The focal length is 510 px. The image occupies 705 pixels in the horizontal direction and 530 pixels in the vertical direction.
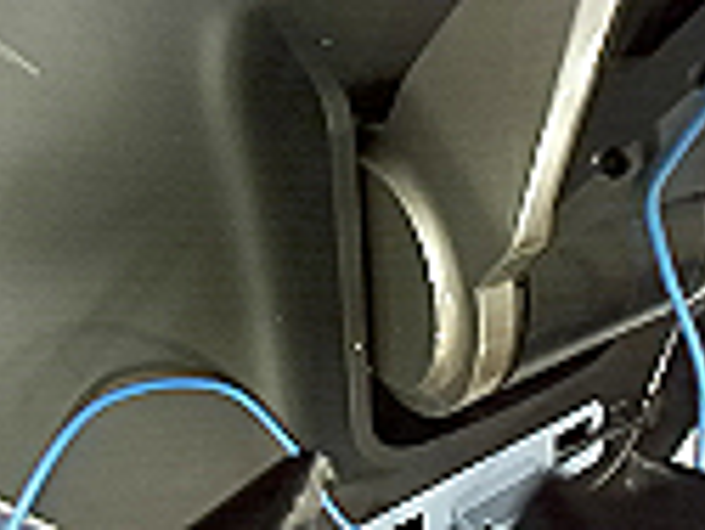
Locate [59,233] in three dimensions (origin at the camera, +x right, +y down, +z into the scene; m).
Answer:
(-0.108, -0.011, 0.194)

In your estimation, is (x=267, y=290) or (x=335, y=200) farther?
(x=267, y=290)

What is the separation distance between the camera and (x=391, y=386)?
225 millimetres

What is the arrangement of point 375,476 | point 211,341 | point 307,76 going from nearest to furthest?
point 307,76 → point 211,341 → point 375,476

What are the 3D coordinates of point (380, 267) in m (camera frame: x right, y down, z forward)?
(0.012, 0.001, 0.208)

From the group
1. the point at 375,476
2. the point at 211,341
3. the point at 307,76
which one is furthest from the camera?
the point at 375,476

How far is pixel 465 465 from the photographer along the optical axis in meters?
0.316

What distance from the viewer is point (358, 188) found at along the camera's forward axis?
8.01 inches

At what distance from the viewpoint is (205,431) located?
23.1 centimetres

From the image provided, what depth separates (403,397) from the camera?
0.225 m

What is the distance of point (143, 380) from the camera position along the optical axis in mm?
216

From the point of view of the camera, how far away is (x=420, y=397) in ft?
0.692

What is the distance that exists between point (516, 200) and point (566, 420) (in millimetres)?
265

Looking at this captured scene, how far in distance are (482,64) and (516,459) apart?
27.5cm

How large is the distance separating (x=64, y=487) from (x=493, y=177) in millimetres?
205

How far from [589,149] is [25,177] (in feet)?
0.617

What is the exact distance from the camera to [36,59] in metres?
0.181

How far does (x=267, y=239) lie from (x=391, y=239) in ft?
0.199

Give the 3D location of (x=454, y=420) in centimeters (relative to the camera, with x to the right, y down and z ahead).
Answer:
(5.7, 8.8, 28.0)

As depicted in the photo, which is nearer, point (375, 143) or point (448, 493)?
point (375, 143)

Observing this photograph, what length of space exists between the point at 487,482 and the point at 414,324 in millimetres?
189

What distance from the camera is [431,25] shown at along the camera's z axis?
0.278 metres

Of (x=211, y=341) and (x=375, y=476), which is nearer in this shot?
(x=211, y=341)
